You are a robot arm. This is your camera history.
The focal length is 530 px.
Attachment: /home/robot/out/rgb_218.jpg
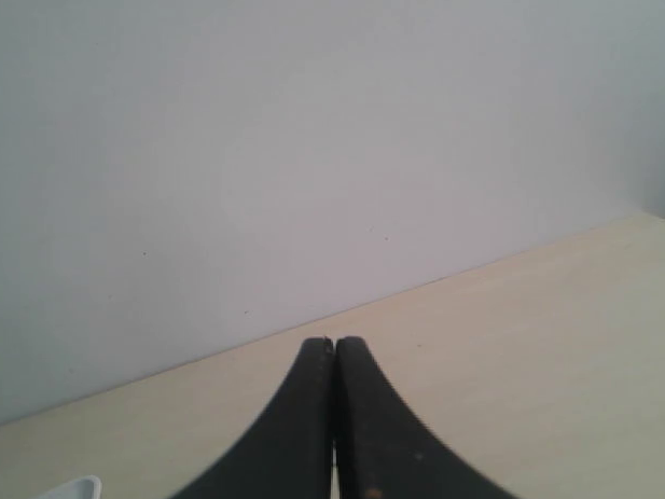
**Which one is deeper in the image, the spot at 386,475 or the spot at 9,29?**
spot at 9,29

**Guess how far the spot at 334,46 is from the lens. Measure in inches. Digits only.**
24.1

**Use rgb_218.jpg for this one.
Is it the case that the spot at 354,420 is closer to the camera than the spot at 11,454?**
Yep.

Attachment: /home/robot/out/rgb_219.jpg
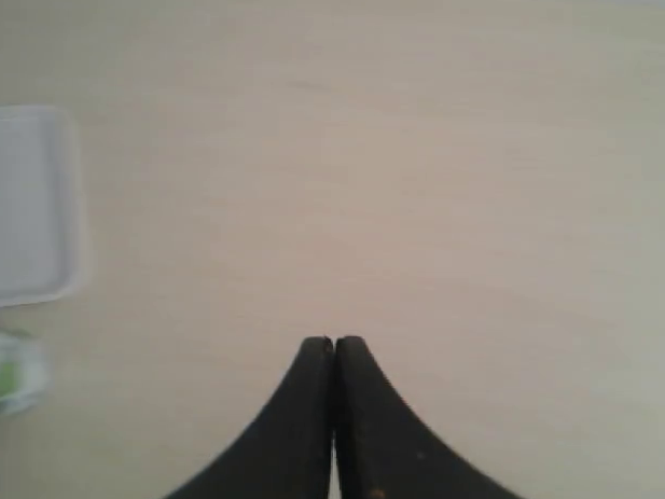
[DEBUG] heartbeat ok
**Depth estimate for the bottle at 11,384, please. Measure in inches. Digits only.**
15.5

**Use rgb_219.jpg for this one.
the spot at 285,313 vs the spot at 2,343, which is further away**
spot at 285,313

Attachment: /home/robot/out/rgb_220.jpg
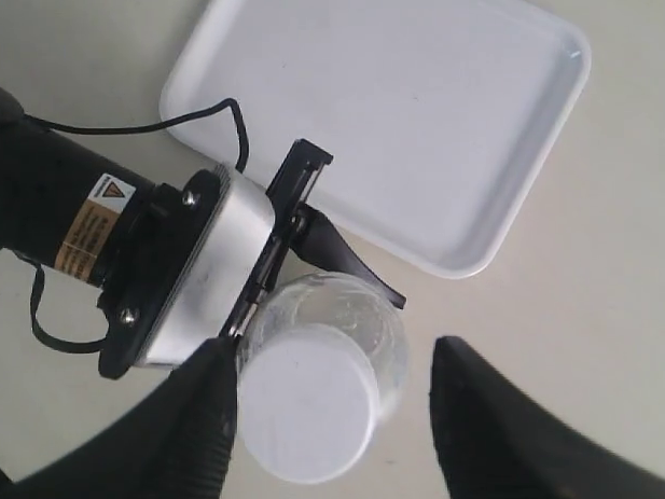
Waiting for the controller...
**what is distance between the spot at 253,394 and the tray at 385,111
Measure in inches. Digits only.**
10.9

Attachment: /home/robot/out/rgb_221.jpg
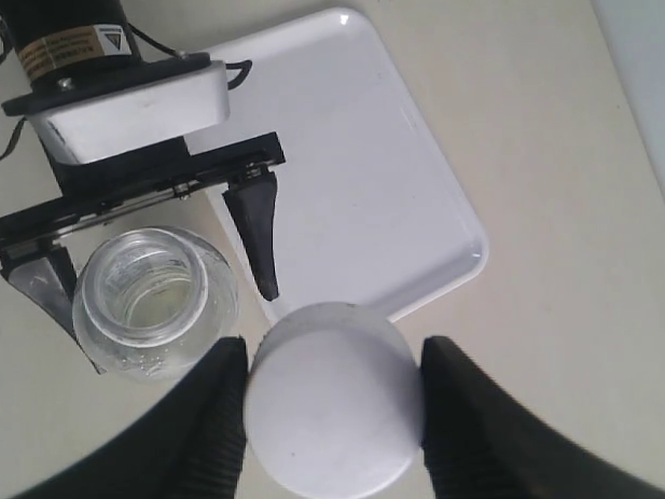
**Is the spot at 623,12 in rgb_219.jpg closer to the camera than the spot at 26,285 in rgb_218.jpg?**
Yep.

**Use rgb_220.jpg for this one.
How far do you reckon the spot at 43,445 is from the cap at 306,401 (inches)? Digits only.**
13.1

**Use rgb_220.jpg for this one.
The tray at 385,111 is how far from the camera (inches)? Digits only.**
14.9

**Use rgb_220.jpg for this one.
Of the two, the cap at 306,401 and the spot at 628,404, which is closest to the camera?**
cap at 306,401

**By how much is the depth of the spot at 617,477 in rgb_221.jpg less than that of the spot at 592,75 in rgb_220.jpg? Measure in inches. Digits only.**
11.9

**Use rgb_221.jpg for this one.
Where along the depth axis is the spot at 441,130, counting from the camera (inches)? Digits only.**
18.7

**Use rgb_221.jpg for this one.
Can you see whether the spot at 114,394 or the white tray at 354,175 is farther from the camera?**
white tray at 354,175

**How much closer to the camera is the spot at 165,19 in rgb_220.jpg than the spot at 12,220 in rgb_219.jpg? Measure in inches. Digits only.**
3.4

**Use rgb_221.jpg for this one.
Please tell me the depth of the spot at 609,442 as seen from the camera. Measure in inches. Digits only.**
18.1

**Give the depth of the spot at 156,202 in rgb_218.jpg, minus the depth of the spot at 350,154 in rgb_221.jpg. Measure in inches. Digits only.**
8.8

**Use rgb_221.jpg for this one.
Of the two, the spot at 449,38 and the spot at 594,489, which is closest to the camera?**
spot at 594,489

